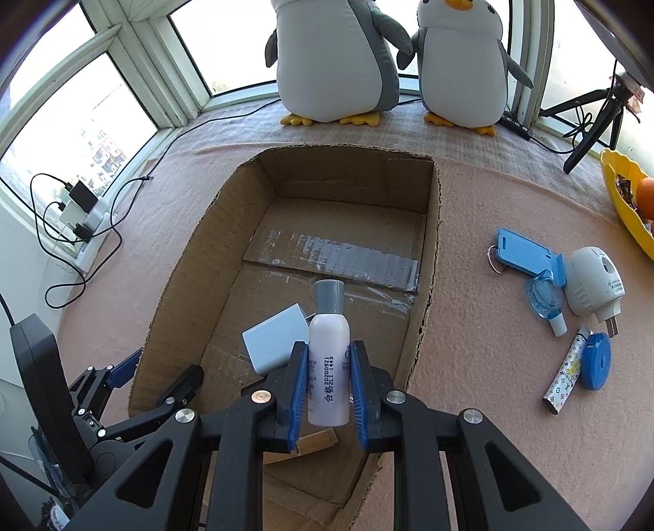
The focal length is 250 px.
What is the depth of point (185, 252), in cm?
16.8
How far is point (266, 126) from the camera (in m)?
0.343
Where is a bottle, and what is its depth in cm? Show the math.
Location: (328, 386)
Edges: (308, 353), (348, 353)
Span in pixels = 348 − 308 = 40 px
Actual span ≈ 1.8 cm
Distance from the camera = focal length × actual span ÷ span in pixels = 250 × 1.8 ÷ 40 = 11.2 cm
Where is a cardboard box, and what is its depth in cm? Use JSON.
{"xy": [298, 216], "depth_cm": 22.9}
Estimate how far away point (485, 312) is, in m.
0.165
